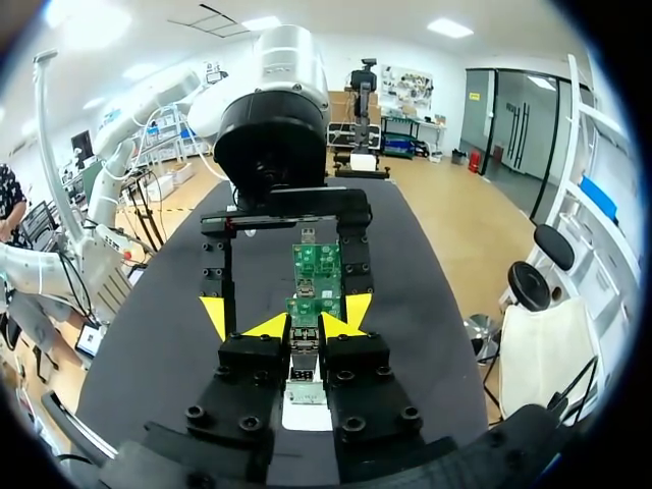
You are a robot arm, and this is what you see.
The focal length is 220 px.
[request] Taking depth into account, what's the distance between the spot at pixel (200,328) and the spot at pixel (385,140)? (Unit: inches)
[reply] Approx. 148.3 inches.
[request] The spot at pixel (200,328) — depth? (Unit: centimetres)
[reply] Approx. 30.1 centimetres.
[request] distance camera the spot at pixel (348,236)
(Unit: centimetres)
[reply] Approx. 16.1 centimetres.
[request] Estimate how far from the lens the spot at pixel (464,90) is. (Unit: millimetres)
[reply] Approx. 2711 millimetres.
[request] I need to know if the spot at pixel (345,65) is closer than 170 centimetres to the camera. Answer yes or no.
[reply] No.
